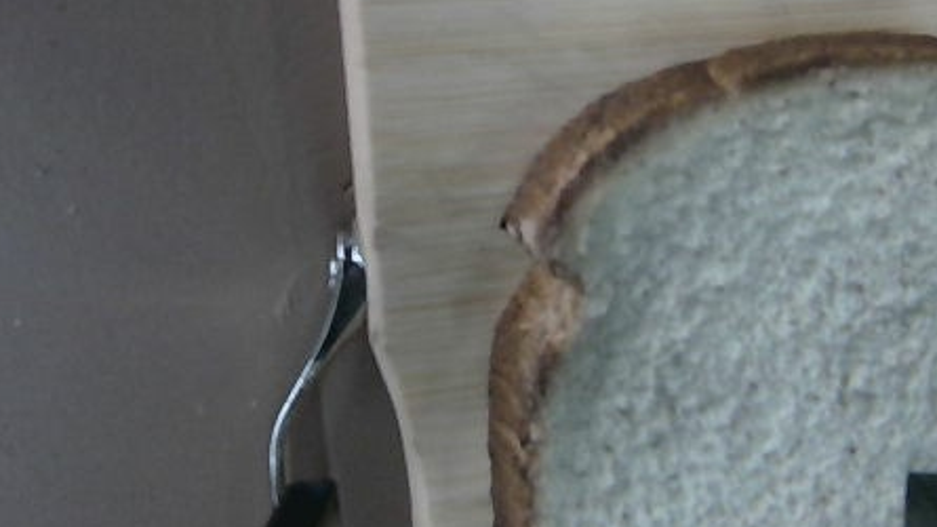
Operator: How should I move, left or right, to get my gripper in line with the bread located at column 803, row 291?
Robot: right
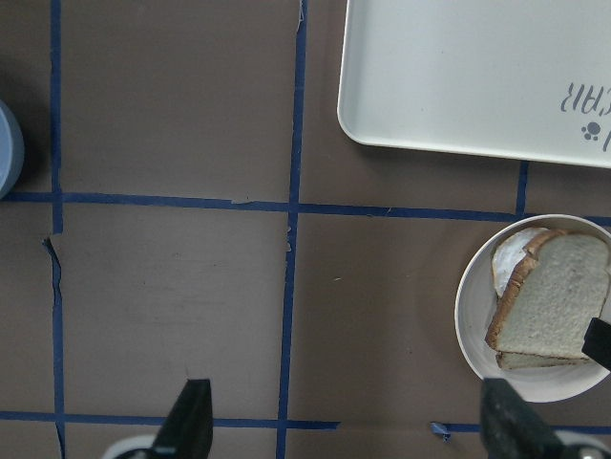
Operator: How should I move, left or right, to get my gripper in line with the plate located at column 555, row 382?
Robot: right
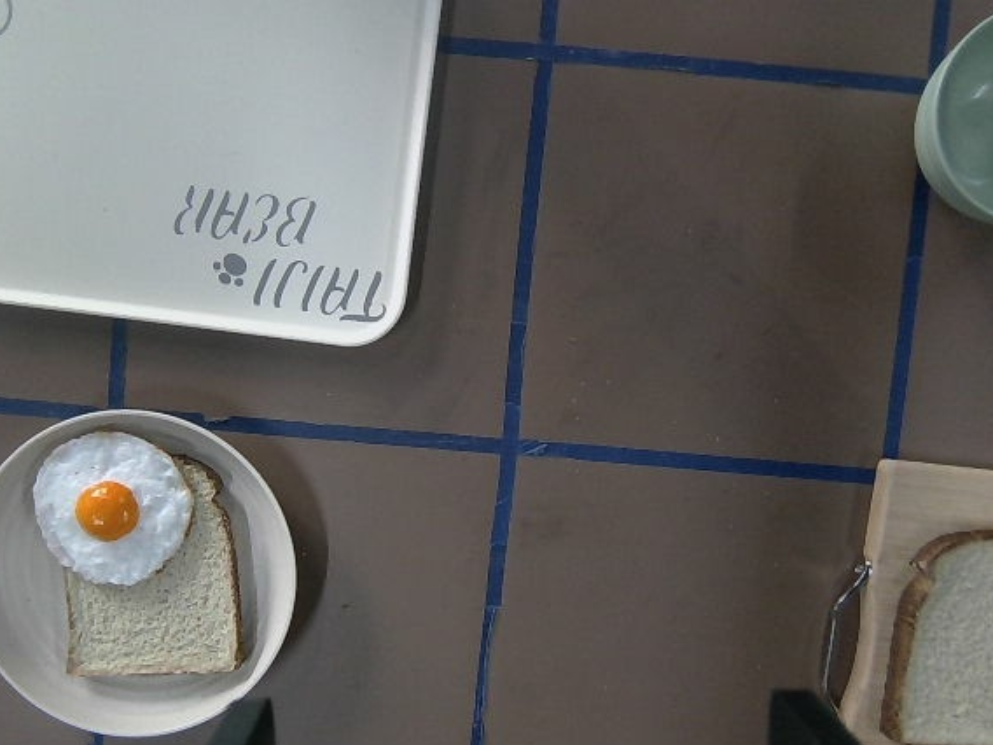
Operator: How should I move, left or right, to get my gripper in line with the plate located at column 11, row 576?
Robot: left
